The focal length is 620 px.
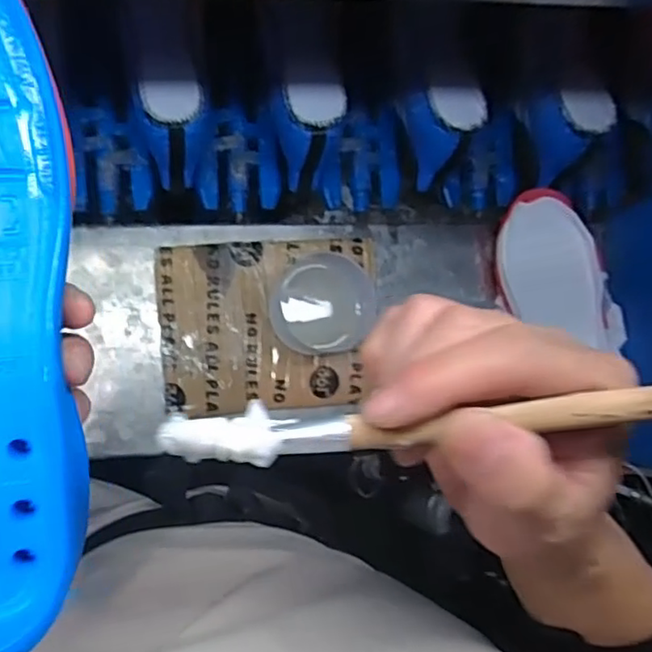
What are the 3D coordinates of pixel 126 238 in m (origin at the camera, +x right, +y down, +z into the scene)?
(-0.210, -0.088, 0.633)

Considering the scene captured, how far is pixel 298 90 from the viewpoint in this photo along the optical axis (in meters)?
0.65

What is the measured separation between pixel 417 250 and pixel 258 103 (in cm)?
24.1

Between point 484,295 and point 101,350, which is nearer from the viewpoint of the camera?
point 101,350

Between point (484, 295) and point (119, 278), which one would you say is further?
point (484, 295)

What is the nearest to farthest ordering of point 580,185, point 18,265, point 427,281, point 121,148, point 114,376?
point 18,265, point 114,376, point 121,148, point 427,281, point 580,185

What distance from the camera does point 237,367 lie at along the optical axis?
648 mm

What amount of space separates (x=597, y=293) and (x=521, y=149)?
0.19 meters

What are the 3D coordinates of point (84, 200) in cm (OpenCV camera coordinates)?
(-26.6, -13.4, 66.1)

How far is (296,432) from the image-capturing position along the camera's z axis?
0.20 meters

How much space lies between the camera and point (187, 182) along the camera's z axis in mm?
671

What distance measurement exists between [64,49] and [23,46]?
49.1 centimetres

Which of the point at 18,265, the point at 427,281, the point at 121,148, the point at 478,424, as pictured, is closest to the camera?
the point at 478,424

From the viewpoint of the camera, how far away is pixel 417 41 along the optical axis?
2.303 feet

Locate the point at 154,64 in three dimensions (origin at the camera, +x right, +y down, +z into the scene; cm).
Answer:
(-17.0, -24.6, 61.6)

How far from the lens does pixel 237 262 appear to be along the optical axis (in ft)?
2.18

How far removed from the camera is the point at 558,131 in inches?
29.98

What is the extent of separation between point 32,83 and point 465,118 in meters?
0.54

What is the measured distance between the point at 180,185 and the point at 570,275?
17.52 inches

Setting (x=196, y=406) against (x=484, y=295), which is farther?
(x=484, y=295)

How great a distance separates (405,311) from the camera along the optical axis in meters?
0.23

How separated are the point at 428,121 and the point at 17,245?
1.795 feet

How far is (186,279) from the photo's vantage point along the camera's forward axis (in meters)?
0.64
